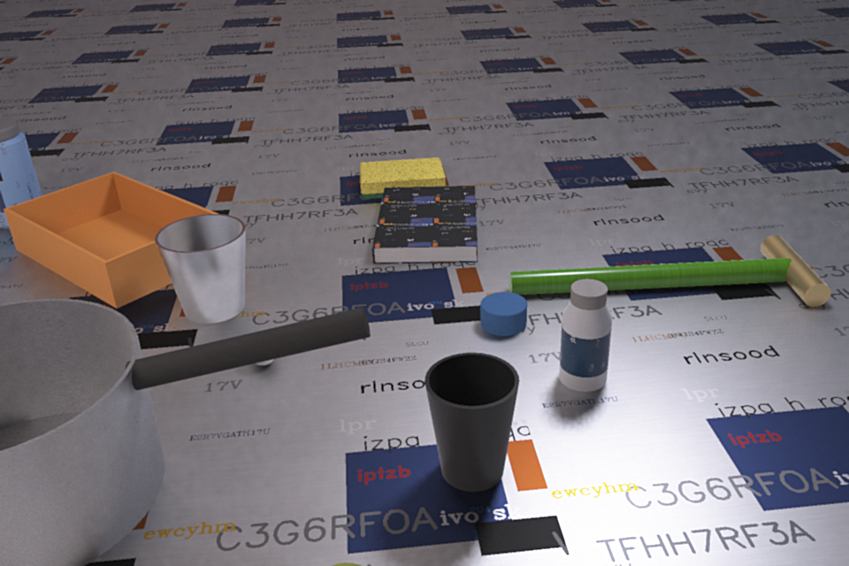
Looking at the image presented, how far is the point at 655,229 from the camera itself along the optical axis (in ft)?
3.22

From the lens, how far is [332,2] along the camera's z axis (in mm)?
2351

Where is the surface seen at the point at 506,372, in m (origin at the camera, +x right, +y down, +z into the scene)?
(0.061, 0.067, 0.603)

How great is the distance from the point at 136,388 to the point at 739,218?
29.37 inches

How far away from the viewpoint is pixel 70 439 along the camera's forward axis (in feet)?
1.70

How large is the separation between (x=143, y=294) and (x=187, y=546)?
38.5 cm

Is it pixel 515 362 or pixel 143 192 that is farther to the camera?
pixel 143 192

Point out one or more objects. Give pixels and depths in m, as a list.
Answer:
- book [426, 225]: 0.965 m

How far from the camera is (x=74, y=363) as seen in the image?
68.0cm

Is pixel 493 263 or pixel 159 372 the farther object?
pixel 493 263

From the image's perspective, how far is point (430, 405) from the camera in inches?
23.04

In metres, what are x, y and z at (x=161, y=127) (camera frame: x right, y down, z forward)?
(-0.453, -0.267, 1.396)

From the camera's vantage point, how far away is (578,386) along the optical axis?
708 mm

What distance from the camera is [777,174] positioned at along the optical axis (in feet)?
3.66

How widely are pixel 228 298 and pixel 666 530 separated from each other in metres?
0.47

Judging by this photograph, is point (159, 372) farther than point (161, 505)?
No

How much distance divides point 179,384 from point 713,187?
29.01 inches

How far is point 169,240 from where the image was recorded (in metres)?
0.83
